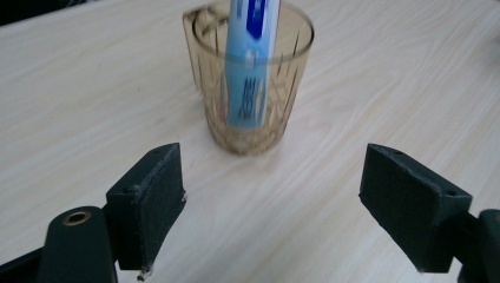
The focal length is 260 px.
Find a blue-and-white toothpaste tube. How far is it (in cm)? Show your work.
Pixel: (254, 14)
Opposite edges: (226, 60), (267, 65)
Apparent size = sqrt((267 - 226)^2 + (65 - 60)^2) = 41 px
Physical size ≈ 2.5 cm
Depth = focal length * physical size / apparent size = 260 * 2.5 / 41 = 15.9 cm
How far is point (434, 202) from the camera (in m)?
0.066
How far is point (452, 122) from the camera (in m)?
0.260
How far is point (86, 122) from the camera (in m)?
0.236
